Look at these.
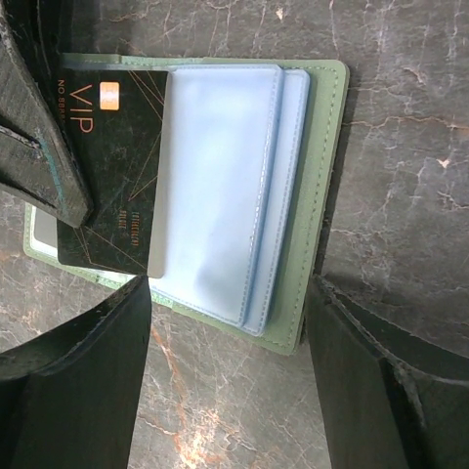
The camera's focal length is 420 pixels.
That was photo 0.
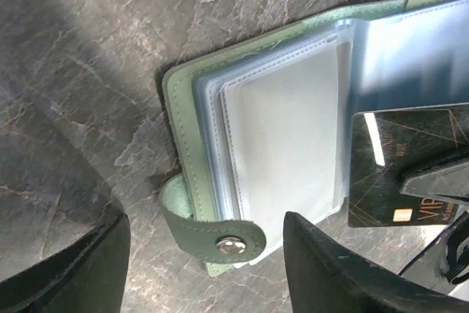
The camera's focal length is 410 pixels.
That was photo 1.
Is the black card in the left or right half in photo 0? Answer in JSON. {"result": "left"}
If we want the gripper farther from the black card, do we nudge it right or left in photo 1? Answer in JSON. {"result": "left"}
